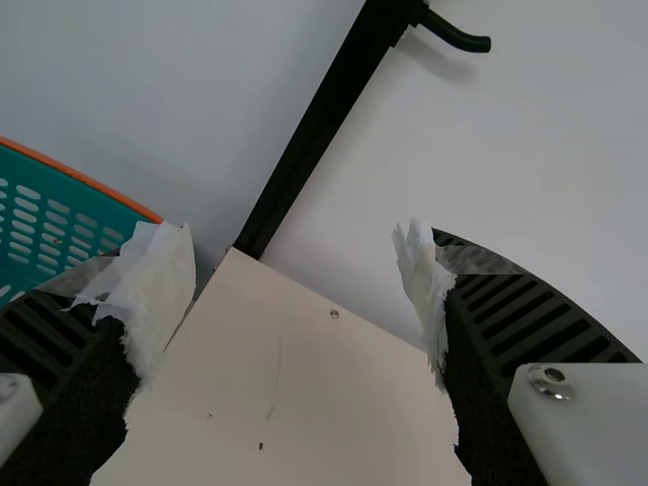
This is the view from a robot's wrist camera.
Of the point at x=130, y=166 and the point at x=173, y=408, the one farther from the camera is the point at x=130, y=166.
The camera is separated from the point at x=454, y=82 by 42.2 cm.
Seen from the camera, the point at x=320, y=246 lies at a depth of 58.7 cm.
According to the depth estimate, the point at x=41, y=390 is 6.9 cm from the camera.
